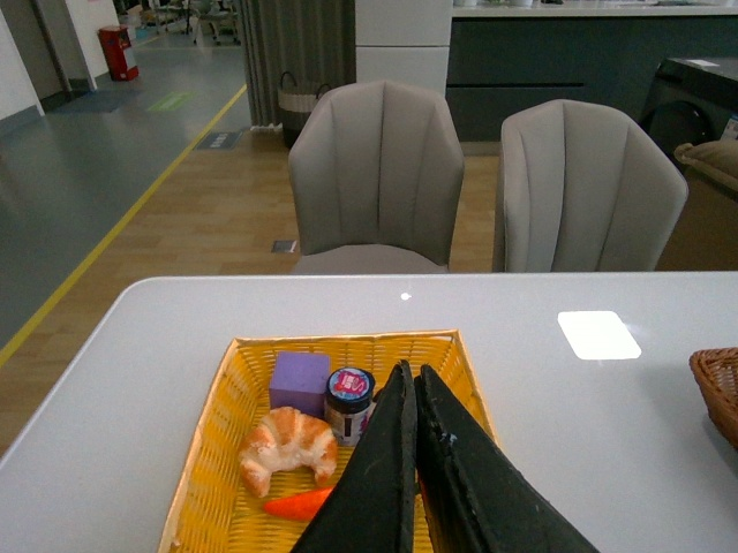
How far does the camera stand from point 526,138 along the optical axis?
1041 millimetres

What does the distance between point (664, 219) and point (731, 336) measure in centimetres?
51.9

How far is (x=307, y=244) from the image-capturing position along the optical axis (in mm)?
1296

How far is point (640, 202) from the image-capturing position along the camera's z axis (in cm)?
109.9

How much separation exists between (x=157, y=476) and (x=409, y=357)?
300mm

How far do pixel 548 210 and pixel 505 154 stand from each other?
181 mm

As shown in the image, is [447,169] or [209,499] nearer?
[209,499]

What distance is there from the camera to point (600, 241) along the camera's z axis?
119.2cm

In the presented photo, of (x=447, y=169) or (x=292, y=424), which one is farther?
(x=447, y=169)

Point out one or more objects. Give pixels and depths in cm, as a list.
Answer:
- yellow tray (220, 462): 43.7 cm

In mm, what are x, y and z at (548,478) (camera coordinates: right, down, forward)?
(186, 203, 472)

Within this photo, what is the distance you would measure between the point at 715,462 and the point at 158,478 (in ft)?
1.919

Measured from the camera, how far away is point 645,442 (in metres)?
0.506

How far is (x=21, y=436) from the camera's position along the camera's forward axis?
52.2 centimetres

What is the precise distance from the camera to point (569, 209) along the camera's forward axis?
113.6cm

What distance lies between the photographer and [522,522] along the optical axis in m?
0.059

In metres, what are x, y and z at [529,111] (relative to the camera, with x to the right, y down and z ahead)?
(0.377, -0.400, 1.067)

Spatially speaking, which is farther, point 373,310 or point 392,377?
point 373,310
